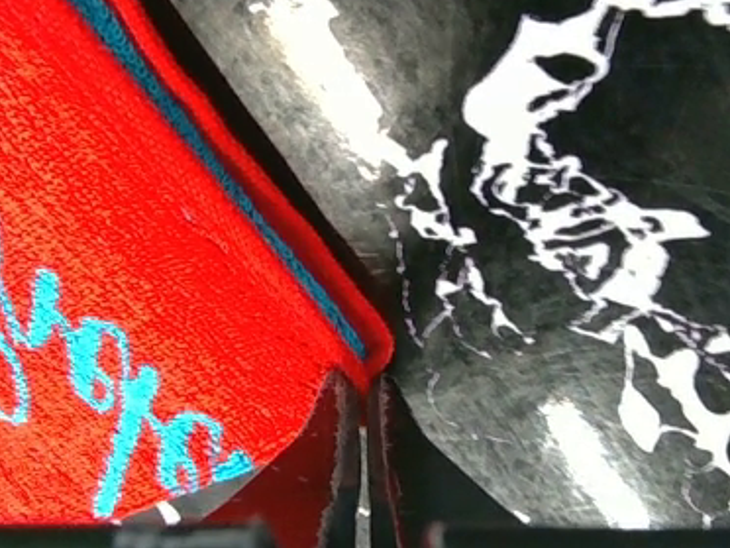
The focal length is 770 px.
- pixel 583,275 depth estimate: 5 inches
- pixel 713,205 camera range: 5 inches
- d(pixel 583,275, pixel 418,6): 2 inches
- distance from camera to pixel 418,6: 4 inches
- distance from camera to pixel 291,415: 6 inches
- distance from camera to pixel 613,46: 4 inches
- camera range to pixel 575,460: 6 inches
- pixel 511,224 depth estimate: 5 inches
